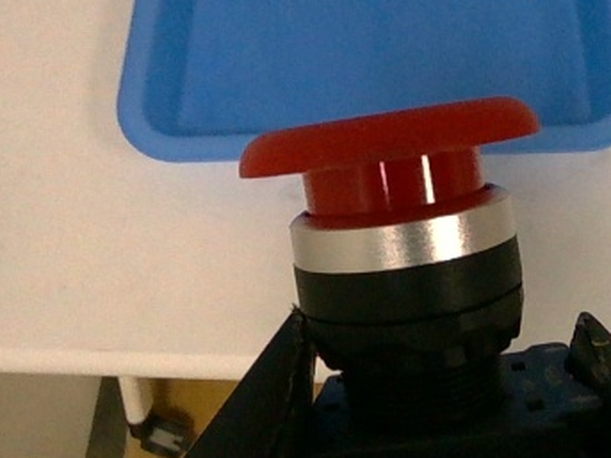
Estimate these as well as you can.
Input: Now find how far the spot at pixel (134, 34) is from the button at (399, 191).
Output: About 322 mm, straight-line.
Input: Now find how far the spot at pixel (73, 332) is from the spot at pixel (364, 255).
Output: About 304 mm, straight-line.
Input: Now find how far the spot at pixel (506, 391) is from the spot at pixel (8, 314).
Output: About 328 mm, straight-line.
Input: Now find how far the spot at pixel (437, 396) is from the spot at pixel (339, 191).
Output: About 26 mm, straight-line.
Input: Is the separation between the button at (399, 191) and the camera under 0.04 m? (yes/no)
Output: no
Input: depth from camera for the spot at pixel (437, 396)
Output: Estimated at 82 mm.
